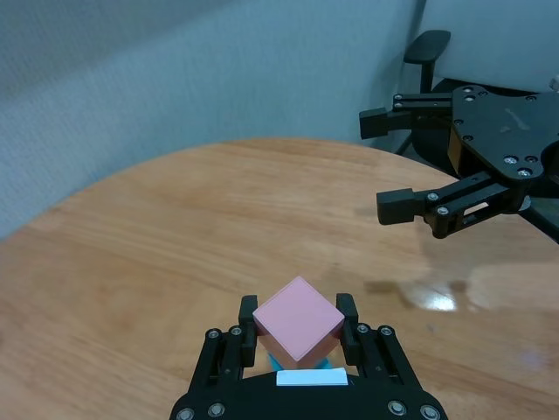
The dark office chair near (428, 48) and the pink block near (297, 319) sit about 105.5 centimetres from each other.
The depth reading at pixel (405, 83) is 122.7 centimetres.
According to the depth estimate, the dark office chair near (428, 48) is 96.4 centimetres from the camera.
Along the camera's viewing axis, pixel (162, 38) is 43.3 centimetres out.
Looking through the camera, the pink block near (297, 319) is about 14.6 centimetres away.
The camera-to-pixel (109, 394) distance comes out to 24.4 centimetres.
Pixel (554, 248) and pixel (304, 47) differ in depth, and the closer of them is pixel (554, 248).
